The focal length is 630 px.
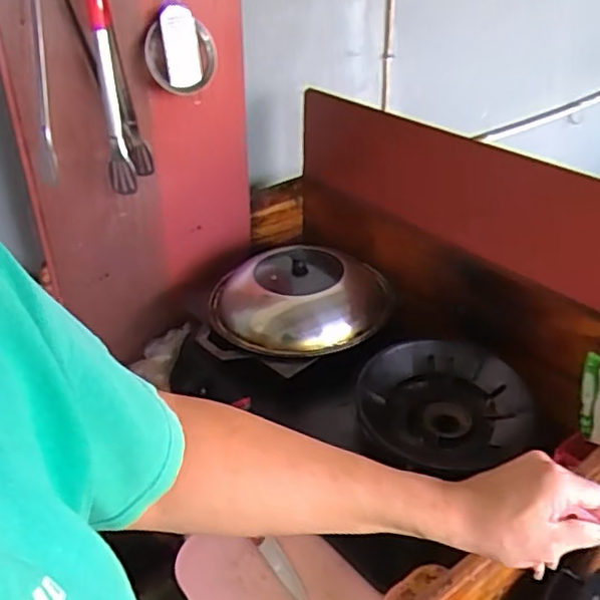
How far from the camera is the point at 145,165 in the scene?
1083mm

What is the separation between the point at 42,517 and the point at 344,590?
0.669 meters

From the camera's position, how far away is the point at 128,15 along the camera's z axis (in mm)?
974

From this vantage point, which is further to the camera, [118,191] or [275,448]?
[118,191]

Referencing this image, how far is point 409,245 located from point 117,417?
0.866 meters

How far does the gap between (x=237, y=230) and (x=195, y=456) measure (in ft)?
2.928

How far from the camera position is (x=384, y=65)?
157.0 centimetres

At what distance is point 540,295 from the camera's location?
0.954 meters

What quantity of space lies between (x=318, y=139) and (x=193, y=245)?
0.366 m

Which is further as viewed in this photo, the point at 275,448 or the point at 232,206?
the point at 232,206

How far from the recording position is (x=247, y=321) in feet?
3.660

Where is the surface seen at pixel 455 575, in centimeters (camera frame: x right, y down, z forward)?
(13.8, 24.4, 56.3)

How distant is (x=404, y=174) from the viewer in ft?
3.991

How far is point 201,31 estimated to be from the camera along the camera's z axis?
1.039m

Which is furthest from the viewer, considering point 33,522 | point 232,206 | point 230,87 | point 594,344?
point 232,206

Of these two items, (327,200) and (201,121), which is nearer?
(201,121)

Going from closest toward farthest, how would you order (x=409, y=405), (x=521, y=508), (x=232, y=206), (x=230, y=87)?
(x=521, y=508) → (x=409, y=405) → (x=230, y=87) → (x=232, y=206)

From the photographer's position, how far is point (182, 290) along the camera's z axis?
1.263 m

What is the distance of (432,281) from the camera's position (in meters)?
1.137

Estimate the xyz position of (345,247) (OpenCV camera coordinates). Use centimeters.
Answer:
(9.7, -11.2, 135.1)

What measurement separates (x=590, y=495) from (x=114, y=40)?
2.904ft

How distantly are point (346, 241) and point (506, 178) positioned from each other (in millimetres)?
418

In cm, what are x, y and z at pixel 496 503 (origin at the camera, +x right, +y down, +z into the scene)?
(14.9, 15.5, 48.3)
